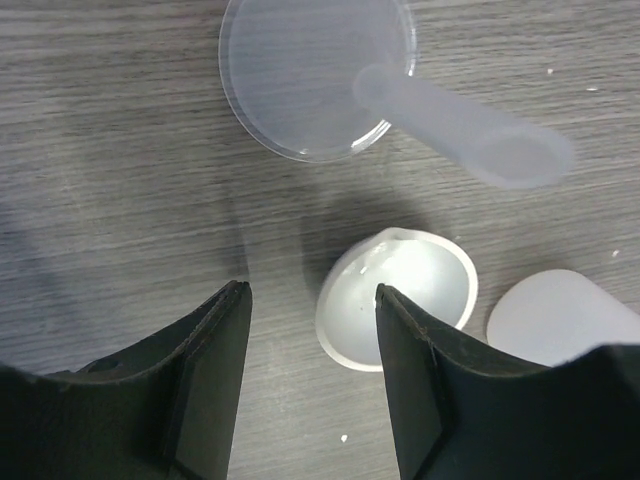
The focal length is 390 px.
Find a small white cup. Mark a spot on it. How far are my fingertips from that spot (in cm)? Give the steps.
Where the fingertips would meet: at (312, 290), depth ≈ 14.9 cm
Small white cup: at (425, 265), depth ≈ 15.5 cm
Ahead = object depth - fingertip depth = 15.5 - 14.9 = 0.6 cm
Right of the fingertips ≈ 4.5 cm
Down from the fingertips ≈ -0.9 cm
Straight-line distance = sqrt(ahead^2 + right^2 + down^2) = sqrt(0.6^2 + 4.5^2 + (-0.9)^2) = 4.6 cm
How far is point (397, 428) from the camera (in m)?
0.109
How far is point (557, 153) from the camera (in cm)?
15.6
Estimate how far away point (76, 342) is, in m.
0.156
